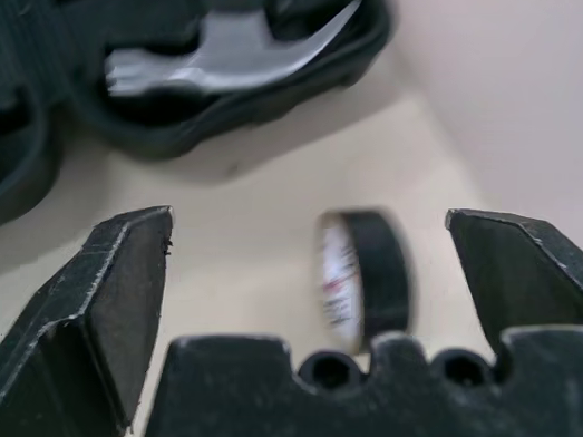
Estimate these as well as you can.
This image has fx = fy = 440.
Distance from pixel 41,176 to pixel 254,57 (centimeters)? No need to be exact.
Somewhere around 9 cm.

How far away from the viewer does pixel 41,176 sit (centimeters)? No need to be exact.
About 15 cm.

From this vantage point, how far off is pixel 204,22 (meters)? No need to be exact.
Somewhere near 0.18 m.

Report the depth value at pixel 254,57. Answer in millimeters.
Estimated at 178 mm.

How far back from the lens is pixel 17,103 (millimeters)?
About 155 mm.

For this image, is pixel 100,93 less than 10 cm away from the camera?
No

